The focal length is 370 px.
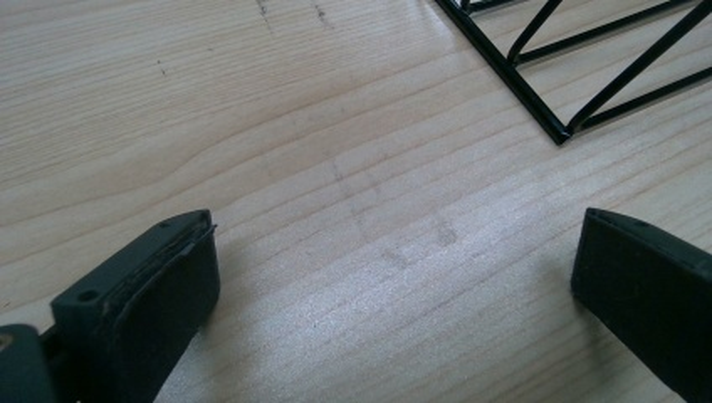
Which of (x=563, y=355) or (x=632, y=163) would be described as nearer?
(x=563, y=355)

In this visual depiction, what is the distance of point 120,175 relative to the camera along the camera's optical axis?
0.389 feet

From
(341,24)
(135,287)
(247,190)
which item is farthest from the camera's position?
(341,24)

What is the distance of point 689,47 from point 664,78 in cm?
2.0

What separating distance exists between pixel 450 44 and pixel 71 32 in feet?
0.50

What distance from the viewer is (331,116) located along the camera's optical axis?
0.13 metres

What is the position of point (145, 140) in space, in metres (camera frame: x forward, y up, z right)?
(0.124, 0.021, -0.072)

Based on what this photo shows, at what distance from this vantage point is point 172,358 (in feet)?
0.23

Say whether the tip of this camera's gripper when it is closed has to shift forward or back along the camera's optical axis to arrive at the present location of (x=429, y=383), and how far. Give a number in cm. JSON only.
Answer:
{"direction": "back", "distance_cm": 2.0}

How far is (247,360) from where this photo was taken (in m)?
0.10

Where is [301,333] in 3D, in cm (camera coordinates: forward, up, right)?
(9.9, -3.6, -1.5)

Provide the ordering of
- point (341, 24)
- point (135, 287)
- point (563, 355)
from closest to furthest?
point (135, 287), point (563, 355), point (341, 24)

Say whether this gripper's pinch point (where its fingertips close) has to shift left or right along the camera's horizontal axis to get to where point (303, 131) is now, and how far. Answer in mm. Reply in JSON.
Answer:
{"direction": "left", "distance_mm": 28}

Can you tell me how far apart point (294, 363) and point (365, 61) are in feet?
0.35

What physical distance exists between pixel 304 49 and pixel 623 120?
117 mm

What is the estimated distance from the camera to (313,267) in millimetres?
106

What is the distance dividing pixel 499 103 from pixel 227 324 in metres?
0.11

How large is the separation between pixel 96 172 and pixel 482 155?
0.13m

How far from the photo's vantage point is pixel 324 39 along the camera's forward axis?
142 millimetres

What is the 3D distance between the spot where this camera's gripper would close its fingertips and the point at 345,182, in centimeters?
1.9

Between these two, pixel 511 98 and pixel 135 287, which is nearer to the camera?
pixel 135 287

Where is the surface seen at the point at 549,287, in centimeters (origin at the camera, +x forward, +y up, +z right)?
(10.3, -2.4, 5.5)

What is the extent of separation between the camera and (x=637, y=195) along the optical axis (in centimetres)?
11.3

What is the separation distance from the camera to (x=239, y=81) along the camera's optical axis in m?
0.13

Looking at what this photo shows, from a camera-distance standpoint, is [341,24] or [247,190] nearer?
[247,190]

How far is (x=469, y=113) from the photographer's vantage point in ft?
0.42

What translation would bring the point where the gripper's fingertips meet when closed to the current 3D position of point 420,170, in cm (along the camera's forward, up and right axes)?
(0.5, 1.8, 1.1)
